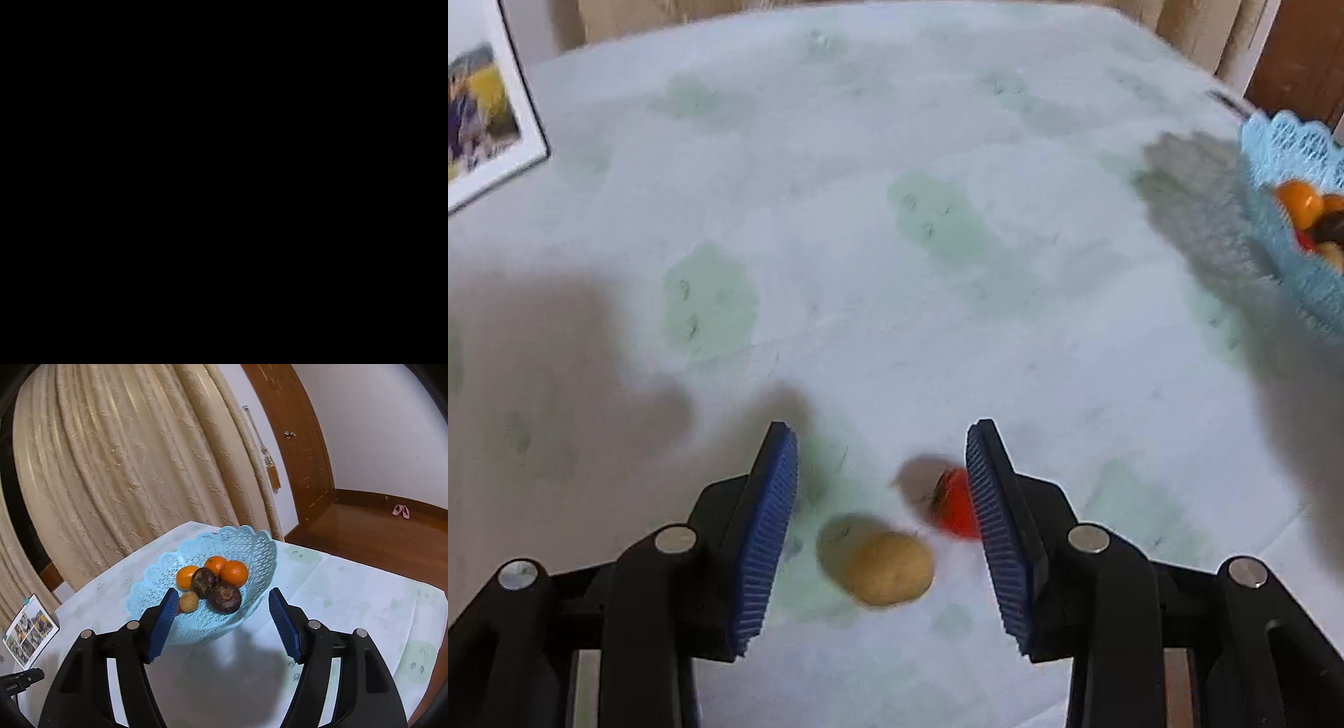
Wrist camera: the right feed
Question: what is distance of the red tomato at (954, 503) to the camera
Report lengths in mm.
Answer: The distance from the camera to the red tomato at (954, 503) is 179 millimeters.

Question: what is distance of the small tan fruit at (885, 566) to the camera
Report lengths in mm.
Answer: The distance from the camera to the small tan fruit at (885, 566) is 163 millimeters.

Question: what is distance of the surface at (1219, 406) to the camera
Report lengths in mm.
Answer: The distance from the camera to the surface at (1219, 406) is 228 millimeters.

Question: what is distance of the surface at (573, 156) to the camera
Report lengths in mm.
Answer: The distance from the camera to the surface at (573, 156) is 294 millimeters.

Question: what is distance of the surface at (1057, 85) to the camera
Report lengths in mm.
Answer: The distance from the camera to the surface at (1057, 85) is 380 millimeters.

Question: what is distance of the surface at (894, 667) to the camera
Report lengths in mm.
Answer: The distance from the camera to the surface at (894, 667) is 165 millimeters.

